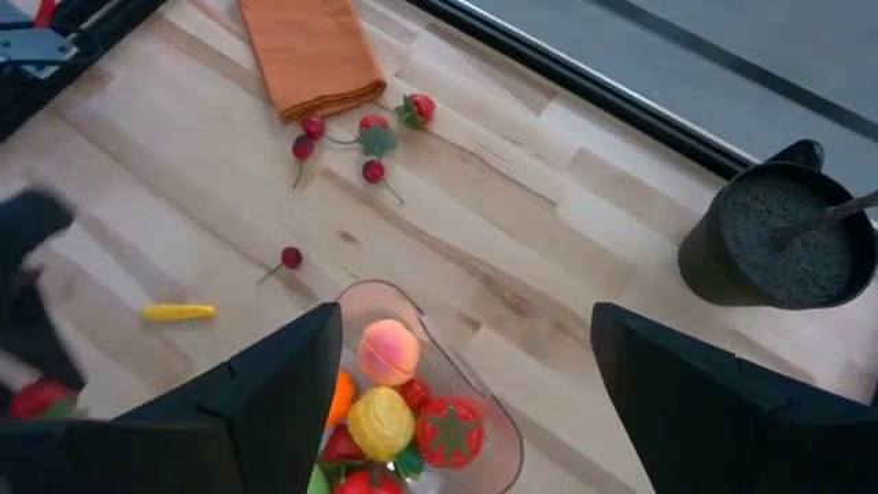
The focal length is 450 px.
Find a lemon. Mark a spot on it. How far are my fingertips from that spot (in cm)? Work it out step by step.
Where the fingertips would meet: at (480, 321), depth ≈ 10.9 cm
Lemon: at (379, 416), depth ≈ 34.0 cm
Forward = object depth − fingertip depth = 34.0 − 10.9 = 23.1 cm
Right of the fingertips ≈ -5.4 cm
Down from the fingertips ≈ 11.2 cm
Straight-line distance = √(forward² + right² + down²) = √(23.1² + (-5.4)² + 11.2²) = 26.2 cm
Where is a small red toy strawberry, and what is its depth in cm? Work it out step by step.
Position in the image: (416, 110)
Edges: (409, 126), (420, 93)
Size in the image = √((420 − 409)² + (126 − 93)²) = 35 px
Real size ≈ 3.5 cm
Depth = focal length × real size ÷ size in the image = 450 × 3.5 ÷ 35 = 45.0 cm
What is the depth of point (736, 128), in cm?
152.5
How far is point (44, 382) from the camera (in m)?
0.279
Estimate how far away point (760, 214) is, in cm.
36.0
